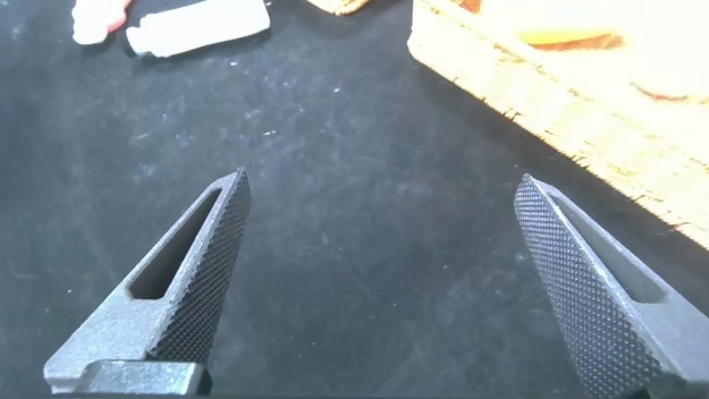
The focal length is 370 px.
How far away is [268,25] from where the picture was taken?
37.7 centimetres

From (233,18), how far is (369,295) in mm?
298

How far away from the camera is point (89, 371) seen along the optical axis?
69 millimetres

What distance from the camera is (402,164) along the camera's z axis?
0.301m

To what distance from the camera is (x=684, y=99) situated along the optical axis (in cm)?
29.4

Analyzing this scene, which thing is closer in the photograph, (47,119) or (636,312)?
(636,312)

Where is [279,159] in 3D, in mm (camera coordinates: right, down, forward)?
(-64, -34, 316)

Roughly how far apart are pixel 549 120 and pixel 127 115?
0.379 m

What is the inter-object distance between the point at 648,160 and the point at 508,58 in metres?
0.116

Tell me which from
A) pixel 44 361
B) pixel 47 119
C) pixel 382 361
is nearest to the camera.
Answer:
pixel 382 361

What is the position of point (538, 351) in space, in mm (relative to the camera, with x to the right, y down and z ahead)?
(117, 97, 231)

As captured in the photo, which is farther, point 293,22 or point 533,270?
point 293,22

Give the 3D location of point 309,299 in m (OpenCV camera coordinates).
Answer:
(-0.032, 0.071, 0.260)

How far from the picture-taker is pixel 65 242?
30.2 cm

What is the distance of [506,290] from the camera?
250mm

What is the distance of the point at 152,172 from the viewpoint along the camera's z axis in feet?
1.061

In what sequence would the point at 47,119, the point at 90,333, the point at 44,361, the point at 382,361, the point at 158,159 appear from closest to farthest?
1. the point at 90,333
2. the point at 382,361
3. the point at 44,361
4. the point at 158,159
5. the point at 47,119

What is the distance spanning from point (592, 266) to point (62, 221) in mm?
378

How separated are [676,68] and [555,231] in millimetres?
304

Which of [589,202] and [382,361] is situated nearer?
[382,361]

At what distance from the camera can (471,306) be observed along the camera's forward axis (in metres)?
0.248

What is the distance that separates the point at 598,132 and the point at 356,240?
186mm

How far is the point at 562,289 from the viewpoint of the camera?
0.341 ft
